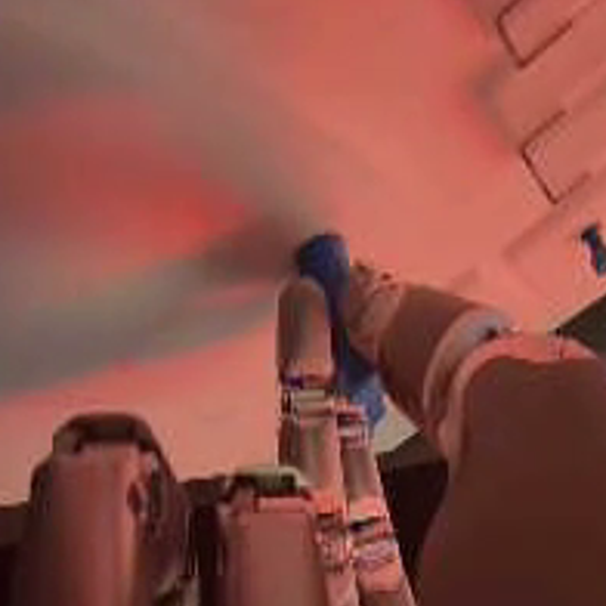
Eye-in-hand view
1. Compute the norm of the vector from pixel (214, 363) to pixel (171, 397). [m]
Between pixel (214, 363) and pixel (171, 397), the distance is 0.027 metres.
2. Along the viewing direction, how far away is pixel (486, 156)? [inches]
The distance from the camera to pixel (486, 156) is 5.7 inches.
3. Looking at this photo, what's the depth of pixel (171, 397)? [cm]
Measured from the camera, pixel (171, 397) is 19.6 centimetres away.
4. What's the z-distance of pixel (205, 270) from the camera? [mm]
Seen from the camera, pixel (205, 270) lies at a depth of 147 millimetres.
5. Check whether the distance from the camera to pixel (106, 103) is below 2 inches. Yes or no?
no
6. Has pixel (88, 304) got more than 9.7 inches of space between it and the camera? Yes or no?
no
